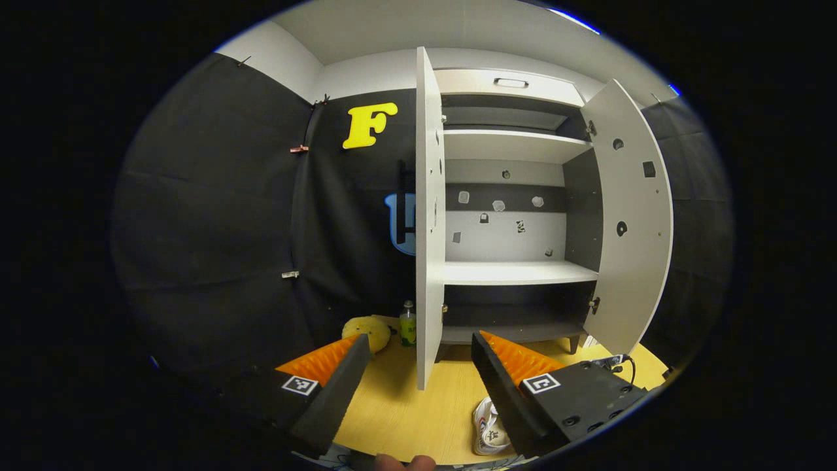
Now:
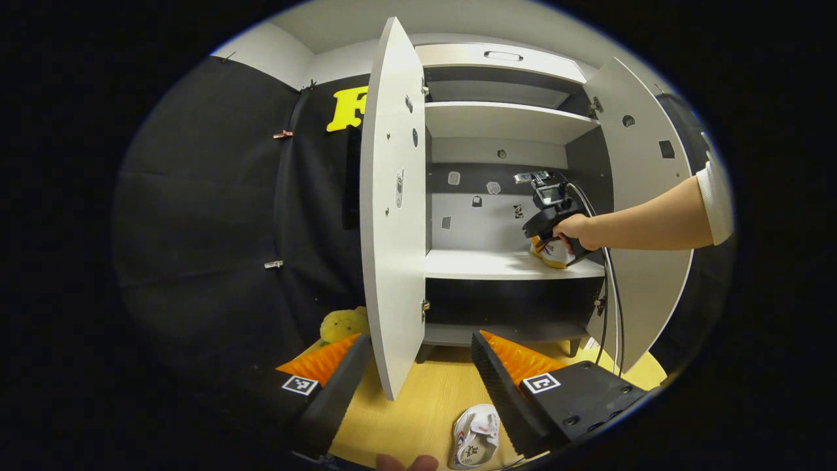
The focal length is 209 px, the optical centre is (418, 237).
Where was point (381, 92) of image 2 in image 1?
[426, 135]
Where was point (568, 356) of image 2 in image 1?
[569, 353]
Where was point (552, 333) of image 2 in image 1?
[553, 331]
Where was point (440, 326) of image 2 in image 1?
[453, 328]
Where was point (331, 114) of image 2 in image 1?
[346, 131]
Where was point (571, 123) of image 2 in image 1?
[568, 146]
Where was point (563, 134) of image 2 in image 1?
[560, 155]
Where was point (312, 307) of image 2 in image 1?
[326, 316]
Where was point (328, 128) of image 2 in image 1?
[344, 145]
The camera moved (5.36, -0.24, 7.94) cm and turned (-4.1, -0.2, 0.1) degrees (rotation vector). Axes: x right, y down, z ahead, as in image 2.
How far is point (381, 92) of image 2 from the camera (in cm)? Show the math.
Match in image 1: (426, 135)
Lens distortion: too large to triangulate
Depth by eye ≈ 18.0 cm
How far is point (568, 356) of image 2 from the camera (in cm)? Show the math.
Match in image 1: (569, 353)
Lens distortion: too large to triangulate
Depth by eye ≈ 40.5 cm
